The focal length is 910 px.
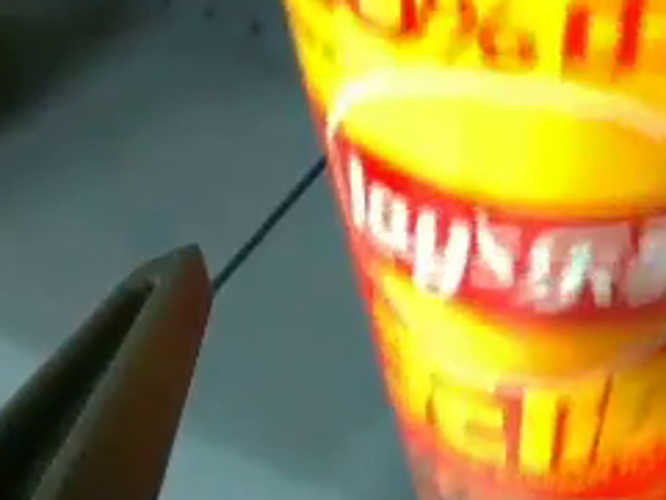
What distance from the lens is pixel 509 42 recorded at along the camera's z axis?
75 mm

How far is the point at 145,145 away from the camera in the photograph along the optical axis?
371mm

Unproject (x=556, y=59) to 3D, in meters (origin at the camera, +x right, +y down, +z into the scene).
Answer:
(0.019, -0.016, 0.076)

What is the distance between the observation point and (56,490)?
86 mm

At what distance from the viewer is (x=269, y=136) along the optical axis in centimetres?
36.1

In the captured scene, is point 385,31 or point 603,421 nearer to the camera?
point 385,31

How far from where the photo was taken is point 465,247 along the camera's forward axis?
0.324ft

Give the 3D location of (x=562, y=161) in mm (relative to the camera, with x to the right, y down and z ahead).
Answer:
(21, -8, 84)

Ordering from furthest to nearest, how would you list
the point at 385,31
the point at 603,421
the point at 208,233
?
1. the point at 208,233
2. the point at 603,421
3. the point at 385,31

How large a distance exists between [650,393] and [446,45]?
0.061 m

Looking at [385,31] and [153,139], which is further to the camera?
[153,139]

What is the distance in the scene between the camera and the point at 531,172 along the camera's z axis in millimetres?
86

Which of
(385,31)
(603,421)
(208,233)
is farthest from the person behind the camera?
(208,233)

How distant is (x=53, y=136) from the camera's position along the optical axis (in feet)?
1.257

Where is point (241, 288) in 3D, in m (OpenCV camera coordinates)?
(-0.029, 0.014, 0.314)

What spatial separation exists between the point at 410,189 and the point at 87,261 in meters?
0.258

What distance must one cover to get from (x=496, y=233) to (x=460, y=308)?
0.016m

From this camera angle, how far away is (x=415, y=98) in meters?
0.086

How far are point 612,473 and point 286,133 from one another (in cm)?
25.0

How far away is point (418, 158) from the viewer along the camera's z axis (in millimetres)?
92

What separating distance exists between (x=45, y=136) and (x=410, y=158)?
316mm

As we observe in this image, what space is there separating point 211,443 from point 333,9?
0.210 metres
